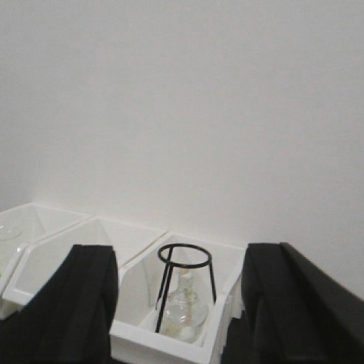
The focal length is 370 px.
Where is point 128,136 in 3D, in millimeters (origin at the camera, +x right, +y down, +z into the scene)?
(-99, -84, 693)

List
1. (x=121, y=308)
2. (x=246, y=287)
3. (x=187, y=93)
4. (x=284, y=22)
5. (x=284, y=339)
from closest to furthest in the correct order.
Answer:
(x=284, y=339), (x=246, y=287), (x=121, y=308), (x=284, y=22), (x=187, y=93)

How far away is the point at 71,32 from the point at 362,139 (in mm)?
539

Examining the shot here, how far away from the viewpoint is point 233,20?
0.594m

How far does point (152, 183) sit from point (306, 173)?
0.270 meters

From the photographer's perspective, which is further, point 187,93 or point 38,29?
point 38,29

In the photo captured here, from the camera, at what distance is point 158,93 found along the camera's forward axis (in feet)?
2.161

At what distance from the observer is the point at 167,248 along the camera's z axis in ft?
1.972

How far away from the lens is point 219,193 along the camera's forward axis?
65.0cm

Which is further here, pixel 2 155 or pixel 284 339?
pixel 2 155

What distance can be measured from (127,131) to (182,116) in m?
0.113

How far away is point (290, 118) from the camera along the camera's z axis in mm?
589

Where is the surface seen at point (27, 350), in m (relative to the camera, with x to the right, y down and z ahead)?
(-0.028, 0.031, 0.071)

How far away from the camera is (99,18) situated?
0.674 meters

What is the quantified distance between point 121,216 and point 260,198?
0.884 feet

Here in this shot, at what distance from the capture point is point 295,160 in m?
0.597

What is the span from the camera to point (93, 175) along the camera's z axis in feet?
2.406

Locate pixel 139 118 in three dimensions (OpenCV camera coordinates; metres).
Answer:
(-0.077, -0.117, 0.678)

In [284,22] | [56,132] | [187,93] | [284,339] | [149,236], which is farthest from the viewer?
[56,132]

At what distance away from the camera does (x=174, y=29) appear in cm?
62.9

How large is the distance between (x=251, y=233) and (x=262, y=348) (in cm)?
56.3

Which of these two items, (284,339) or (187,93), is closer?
(284,339)

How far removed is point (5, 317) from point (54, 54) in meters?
0.474
